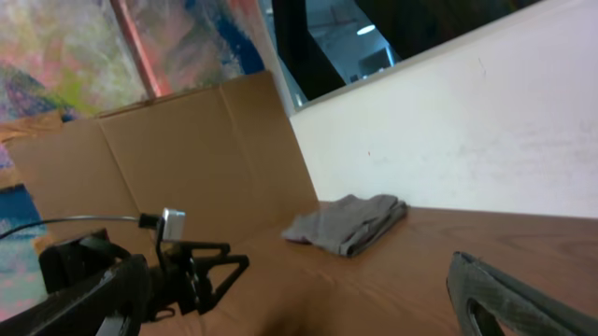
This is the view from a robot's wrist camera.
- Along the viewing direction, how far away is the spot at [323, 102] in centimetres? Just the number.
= 98.0
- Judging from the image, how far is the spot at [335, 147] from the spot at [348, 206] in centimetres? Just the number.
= 22.6
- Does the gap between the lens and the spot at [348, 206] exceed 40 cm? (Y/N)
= Y
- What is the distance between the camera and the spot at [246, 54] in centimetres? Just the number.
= 116.2
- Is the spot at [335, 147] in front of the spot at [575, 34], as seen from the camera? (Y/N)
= N
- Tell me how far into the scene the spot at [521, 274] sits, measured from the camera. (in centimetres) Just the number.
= 44.1
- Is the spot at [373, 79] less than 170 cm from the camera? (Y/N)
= Y
